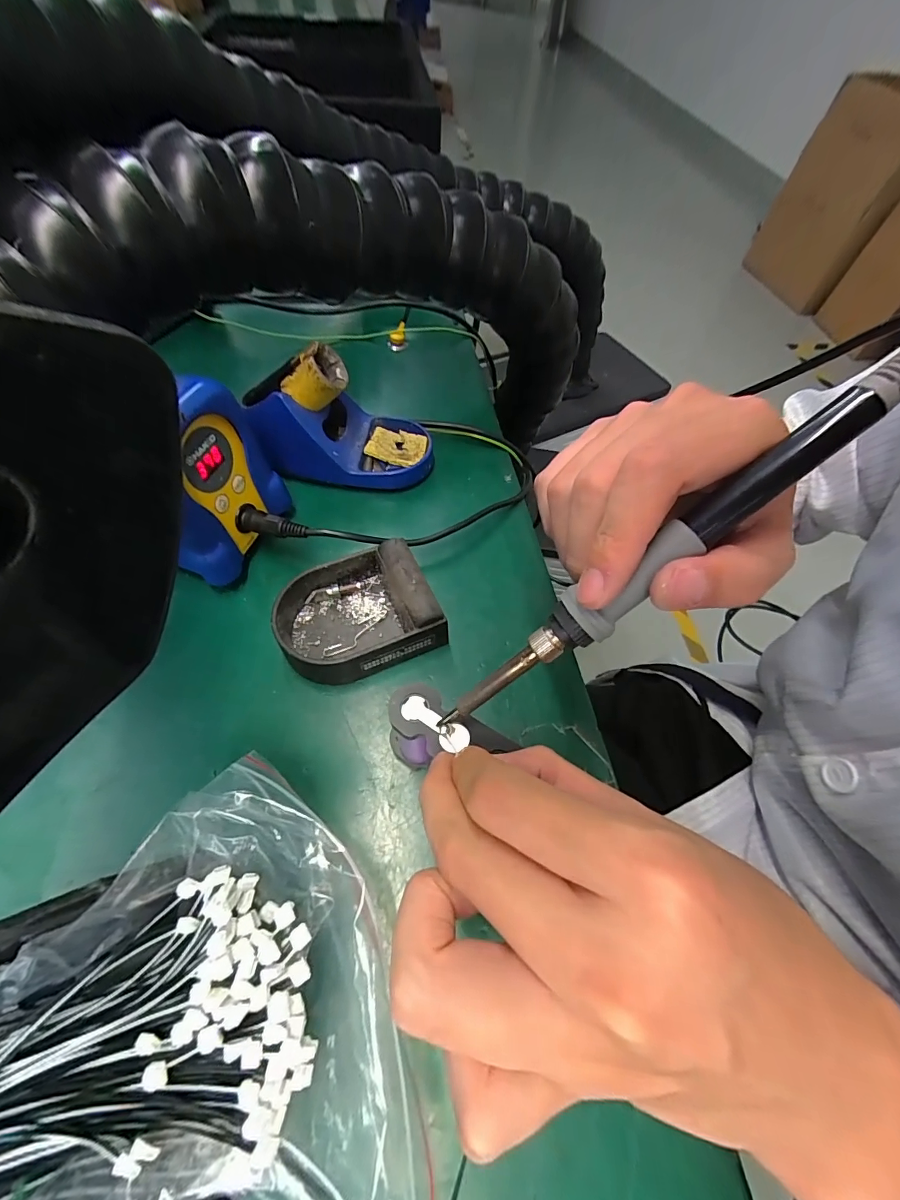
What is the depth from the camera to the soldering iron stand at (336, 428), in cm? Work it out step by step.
Edges: (272, 374), (406, 490)
Physical size across the view: about 14.3 cm
Apparent size = sqrt((406 - 272)^2 + (490 - 374)^2) = 177 px
Focal length: about 430 px
Depth = focal length * physical size / apparent size = 430 * 14.3 / 177 = 34.7 cm
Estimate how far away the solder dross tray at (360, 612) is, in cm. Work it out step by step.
Edges: (279, 647), (430, 586)
Physical size across the view: about 10.6 cm
Apparent size = sqrt((430 - 279)^2 + (647 - 586)^2) = 163 px
Depth = focal length * physical size / apparent size = 430 * 10.6 / 163 = 28.0 cm
